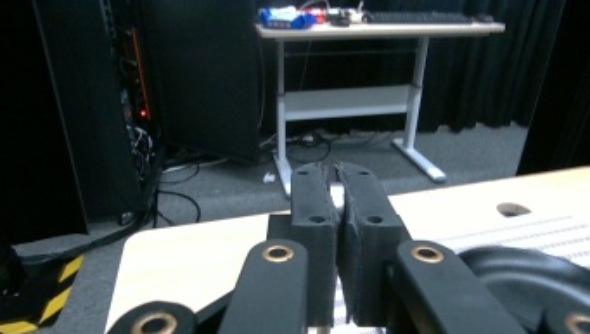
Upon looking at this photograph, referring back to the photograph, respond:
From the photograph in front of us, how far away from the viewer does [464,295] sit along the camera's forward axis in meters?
0.06

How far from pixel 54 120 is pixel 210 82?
72.3cm

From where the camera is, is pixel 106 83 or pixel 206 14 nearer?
pixel 106 83

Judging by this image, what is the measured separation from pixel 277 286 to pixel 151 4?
187.3 centimetres

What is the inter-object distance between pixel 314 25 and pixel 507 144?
4.999 feet

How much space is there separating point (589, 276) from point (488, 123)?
7.695ft

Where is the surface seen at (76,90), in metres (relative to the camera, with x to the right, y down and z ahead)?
(-0.721, -0.252, 1.233)

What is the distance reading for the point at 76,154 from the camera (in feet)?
4.32

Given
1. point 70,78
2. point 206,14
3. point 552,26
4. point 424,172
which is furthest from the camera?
point 552,26

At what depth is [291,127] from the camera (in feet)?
7.36

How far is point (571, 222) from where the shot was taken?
52.8 cm

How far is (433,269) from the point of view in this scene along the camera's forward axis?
6.7 centimetres

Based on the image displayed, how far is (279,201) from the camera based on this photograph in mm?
1676

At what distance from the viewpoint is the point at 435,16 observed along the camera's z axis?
1604 millimetres

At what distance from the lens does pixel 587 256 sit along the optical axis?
1.528 ft

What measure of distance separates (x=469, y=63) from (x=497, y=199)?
6.292 ft

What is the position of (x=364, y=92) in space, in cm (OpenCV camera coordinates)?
(35.9, -38.5, 195.5)

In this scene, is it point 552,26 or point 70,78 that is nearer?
point 70,78

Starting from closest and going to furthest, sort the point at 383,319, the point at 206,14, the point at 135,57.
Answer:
the point at 383,319 < the point at 206,14 < the point at 135,57

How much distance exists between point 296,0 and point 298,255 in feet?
6.09

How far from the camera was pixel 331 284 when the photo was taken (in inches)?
3.28

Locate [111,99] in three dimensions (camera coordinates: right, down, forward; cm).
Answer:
(-62.9, -23.1, 128.0)

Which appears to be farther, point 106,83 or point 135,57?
point 135,57
